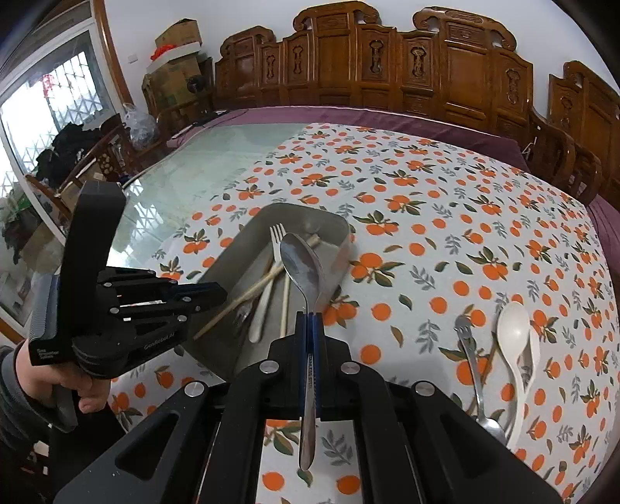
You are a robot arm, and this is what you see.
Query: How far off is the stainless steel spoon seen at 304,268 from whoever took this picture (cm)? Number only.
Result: 15.0
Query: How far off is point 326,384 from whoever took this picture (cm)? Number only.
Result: 7.5
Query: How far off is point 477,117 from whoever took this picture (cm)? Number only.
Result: 75.4
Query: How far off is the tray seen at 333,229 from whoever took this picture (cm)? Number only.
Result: 28.6
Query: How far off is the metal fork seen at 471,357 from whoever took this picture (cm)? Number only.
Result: 18.8
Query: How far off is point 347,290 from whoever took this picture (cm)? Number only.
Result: 26.8
